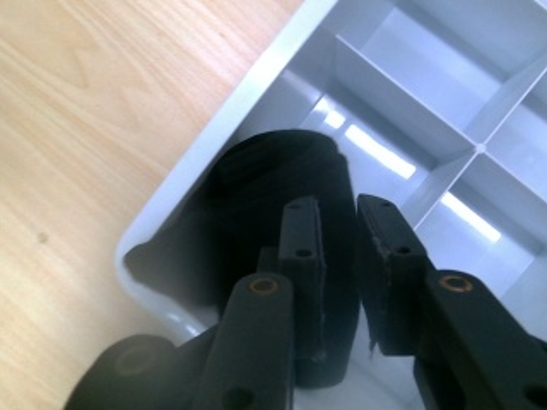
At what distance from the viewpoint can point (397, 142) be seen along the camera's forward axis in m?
0.20

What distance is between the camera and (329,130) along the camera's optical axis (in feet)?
0.66

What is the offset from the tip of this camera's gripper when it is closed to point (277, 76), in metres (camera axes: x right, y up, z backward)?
(-0.016, 0.051, -0.018)

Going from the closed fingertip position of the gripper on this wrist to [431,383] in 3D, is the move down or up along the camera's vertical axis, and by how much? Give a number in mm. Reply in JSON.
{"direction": "down", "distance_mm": 27}

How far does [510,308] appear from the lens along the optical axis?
0.18m

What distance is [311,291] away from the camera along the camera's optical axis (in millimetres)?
76

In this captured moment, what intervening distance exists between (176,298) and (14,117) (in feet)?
0.58

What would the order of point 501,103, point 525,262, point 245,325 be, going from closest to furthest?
point 245,325 < point 501,103 < point 525,262

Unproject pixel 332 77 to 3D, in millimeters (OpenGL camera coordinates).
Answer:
(32, 68, -195)

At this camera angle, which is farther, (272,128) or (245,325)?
(272,128)

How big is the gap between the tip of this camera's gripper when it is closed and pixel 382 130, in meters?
0.11

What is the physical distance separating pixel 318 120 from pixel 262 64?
0.08m

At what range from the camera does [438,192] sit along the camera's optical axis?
151 millimetres

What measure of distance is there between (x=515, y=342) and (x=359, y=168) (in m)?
0.15

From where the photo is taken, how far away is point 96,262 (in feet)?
0.74

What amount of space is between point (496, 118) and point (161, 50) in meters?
0.18

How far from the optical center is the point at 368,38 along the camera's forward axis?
0.645 feet

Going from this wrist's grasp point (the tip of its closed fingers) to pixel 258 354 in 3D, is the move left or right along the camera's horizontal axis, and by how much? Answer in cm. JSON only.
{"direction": "left", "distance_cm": 2.0}

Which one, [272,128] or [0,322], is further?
[0,322]

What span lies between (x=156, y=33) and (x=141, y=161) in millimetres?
74

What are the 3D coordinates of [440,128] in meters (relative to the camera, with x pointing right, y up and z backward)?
(0.071, 0.032, -0.152)

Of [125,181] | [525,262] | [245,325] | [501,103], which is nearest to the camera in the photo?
[245,325]

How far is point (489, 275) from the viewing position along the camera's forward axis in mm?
191

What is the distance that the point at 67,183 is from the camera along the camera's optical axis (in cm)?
22.9

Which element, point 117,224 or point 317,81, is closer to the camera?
point 317,81

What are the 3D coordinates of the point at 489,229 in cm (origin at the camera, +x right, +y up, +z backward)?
(11.6, -1.3, -19.0)

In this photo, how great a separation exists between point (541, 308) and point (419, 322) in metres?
0.12
